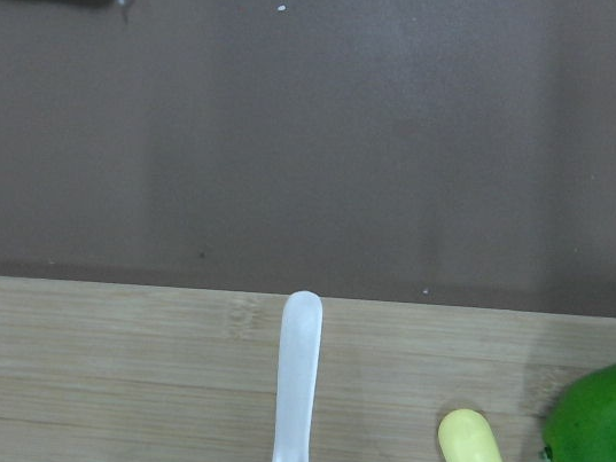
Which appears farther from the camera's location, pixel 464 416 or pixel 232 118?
pixel 232 118

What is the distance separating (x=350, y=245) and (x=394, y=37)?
0.325 feet

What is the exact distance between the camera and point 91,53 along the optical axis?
0.849ft

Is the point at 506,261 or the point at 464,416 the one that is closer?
the point at 464,416

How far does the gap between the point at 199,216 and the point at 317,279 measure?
64 millimetres

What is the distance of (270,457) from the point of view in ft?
0.76

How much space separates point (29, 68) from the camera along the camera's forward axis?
26.1cm

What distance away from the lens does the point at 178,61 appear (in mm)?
255

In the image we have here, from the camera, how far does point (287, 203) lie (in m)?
0.25

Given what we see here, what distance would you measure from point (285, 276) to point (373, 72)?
0.341 feet

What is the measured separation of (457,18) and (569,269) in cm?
12.6

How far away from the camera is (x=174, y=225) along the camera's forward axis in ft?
0.83

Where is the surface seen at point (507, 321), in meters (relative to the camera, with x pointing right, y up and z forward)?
(0.085, -0.039, 0.225)

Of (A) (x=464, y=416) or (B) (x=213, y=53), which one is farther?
(B) (x=213, y=53)

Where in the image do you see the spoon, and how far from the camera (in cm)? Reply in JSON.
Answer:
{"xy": [290, 420], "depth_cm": 21.5}

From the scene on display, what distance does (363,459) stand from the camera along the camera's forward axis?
228 millimetres

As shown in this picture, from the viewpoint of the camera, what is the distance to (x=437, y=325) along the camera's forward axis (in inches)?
8.94

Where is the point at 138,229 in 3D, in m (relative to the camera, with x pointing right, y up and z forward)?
(-0.082, 0.001, 0.256)
